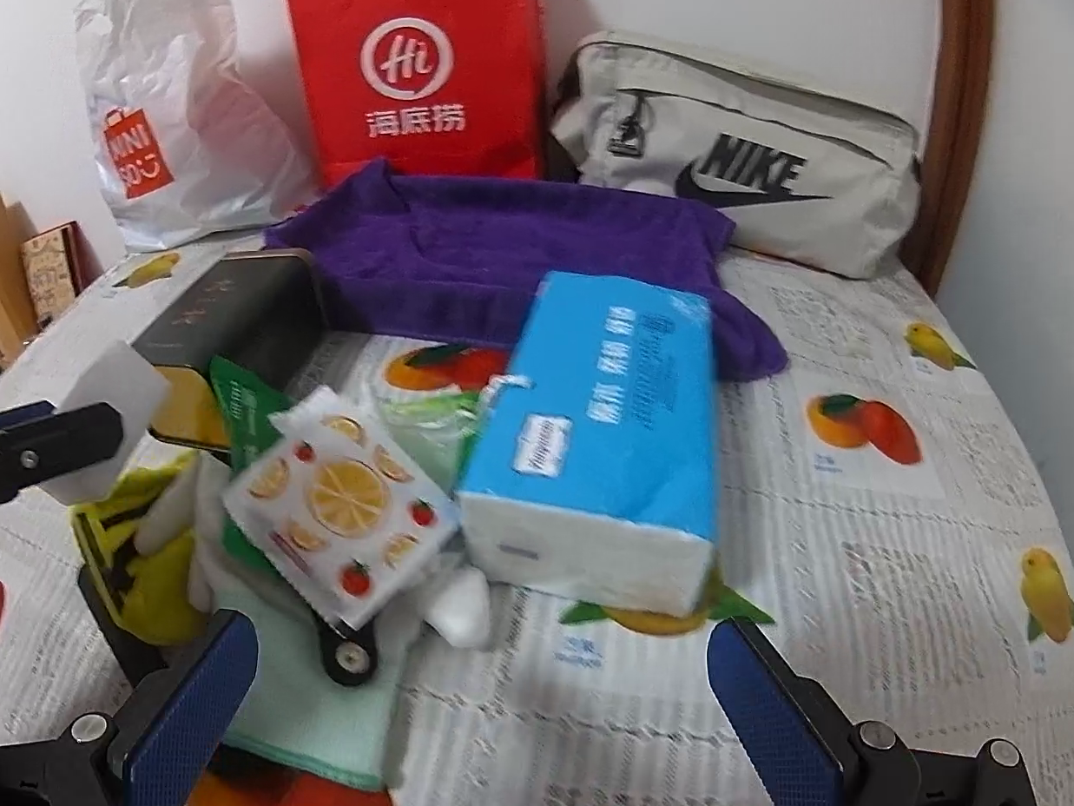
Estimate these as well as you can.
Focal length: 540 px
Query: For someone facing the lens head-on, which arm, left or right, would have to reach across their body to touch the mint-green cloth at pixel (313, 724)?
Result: left
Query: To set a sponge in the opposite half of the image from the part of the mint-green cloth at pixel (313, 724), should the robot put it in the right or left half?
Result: right
